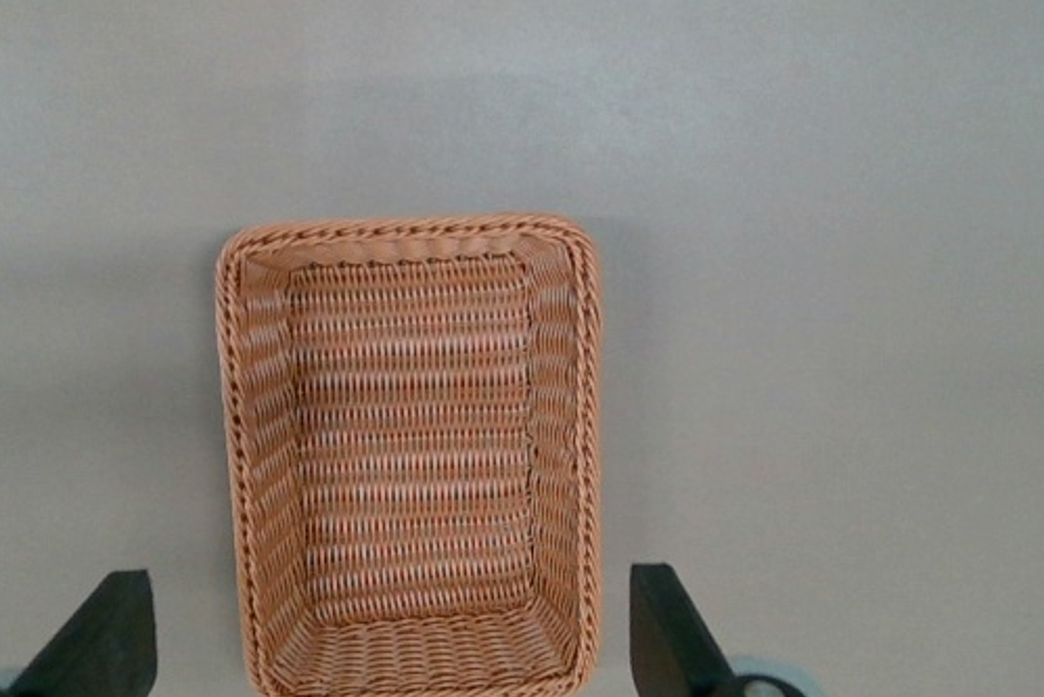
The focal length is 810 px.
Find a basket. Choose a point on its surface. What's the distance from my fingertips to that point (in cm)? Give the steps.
Where the fingertips would meet: at (393, 580), depth ≈ 16.4 cm
Basket: at (411, 361), depth ≈ 57.6 cm
Ahead = object depth - fingertip depth = 57.6 - 16.4 = 41.2 cm
Right of the fingertips ≈ -1.4 cm
Down from the fingertips ≈ -0.6 cm
Straight-line distance = √(ahead² + right² + down²) = √(41.2² + (-1.4)² + (-0.6)²) = 41.2 cm
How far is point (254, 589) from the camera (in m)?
0.55
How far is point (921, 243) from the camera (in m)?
0.58
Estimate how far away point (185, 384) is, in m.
0.58
